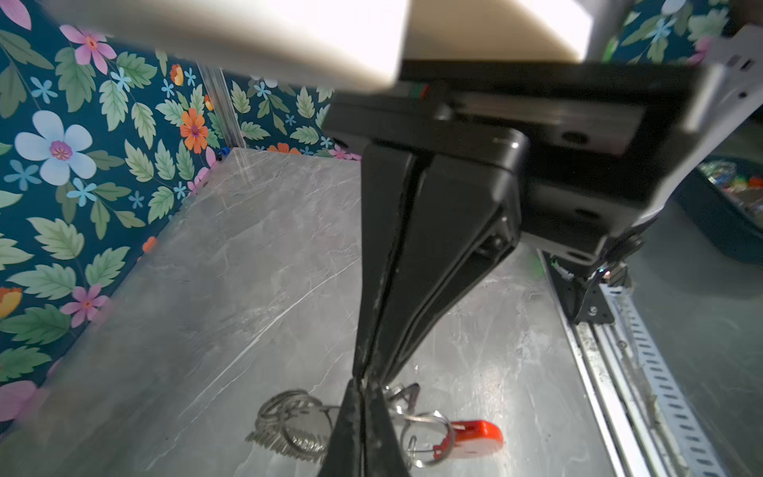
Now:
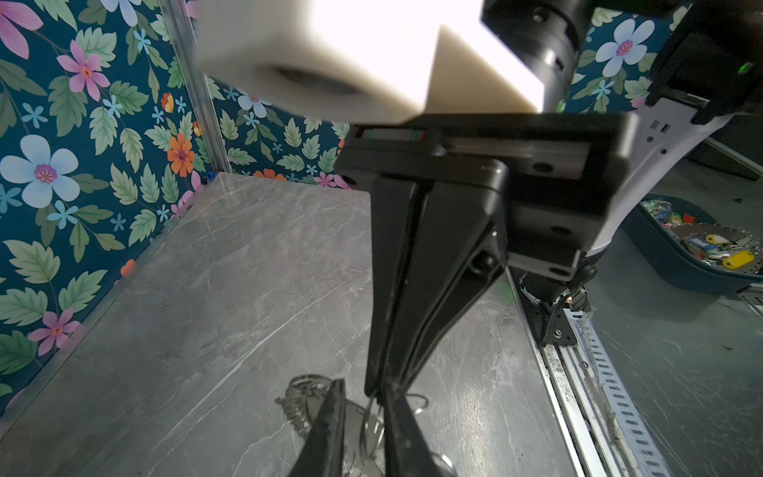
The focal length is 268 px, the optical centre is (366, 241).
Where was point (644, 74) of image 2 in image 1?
[716, 7]
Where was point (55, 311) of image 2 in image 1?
[83, 286]
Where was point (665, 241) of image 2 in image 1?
[725, 208]
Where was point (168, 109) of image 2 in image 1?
[178, 81]
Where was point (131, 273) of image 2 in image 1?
[153, 250]
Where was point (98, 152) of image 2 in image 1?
[110, 127]
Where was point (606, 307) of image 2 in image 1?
[650, 282]
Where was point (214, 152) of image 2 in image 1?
[227, 126]
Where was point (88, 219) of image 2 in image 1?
[106, 196]
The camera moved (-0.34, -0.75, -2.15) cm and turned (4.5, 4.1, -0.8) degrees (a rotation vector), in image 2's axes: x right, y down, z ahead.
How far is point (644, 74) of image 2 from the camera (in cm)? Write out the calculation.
Match in image 1: (716, 7)
Lens distortion: small, but non-square pixels can throw off triangulation
Estimated depth ~ 54.3 cm
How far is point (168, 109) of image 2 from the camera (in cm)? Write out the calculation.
Match in image 1: (178, 81)
Lens distortion: small, but non-square pixels can throw off triangulation
Estimated depth ~ 55.8 cm
